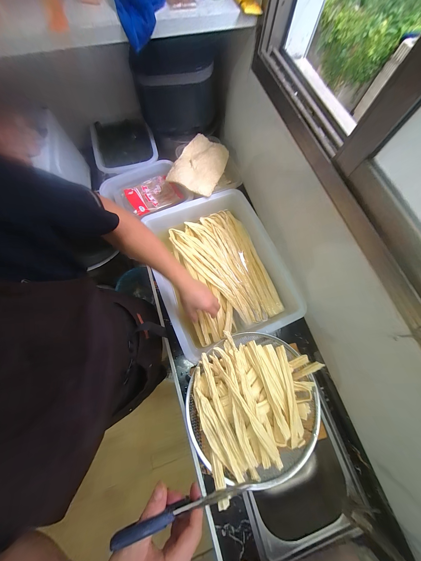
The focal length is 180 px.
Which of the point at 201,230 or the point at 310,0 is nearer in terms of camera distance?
the point at 310,0

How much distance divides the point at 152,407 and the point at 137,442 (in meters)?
0.19

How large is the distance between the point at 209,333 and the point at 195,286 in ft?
0.70

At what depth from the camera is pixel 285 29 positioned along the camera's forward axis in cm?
40.4

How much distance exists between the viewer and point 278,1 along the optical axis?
14.09 inches

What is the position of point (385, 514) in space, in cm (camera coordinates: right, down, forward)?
(46.8, 62.8, 49.2)

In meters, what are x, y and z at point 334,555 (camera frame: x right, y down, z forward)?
(0.319, 0.706, 0.471)

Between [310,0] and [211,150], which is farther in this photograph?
[211,150]

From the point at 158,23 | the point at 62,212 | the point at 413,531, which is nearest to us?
the point at 62,212

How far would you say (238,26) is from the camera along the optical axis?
1.265ft

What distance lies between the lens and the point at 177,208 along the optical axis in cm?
62.7

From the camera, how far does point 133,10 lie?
32.5 cm

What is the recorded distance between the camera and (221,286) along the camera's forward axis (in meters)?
0.64

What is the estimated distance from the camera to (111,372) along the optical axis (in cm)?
28.5

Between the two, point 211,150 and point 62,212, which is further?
point 211,150

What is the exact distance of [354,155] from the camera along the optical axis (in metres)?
0.32

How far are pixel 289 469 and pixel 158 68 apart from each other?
3.259ft

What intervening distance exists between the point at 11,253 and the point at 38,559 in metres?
0.42

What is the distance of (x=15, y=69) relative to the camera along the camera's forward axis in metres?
0.62

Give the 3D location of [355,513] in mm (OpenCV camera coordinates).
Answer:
(389, 626, 493)

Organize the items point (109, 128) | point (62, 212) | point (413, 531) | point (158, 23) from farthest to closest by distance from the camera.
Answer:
point (109, 128) > point (413, 531) > point (158, 23) > point (62, 212)

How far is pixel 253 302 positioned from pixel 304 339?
24.0 centimetres

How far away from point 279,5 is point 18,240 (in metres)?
0.66
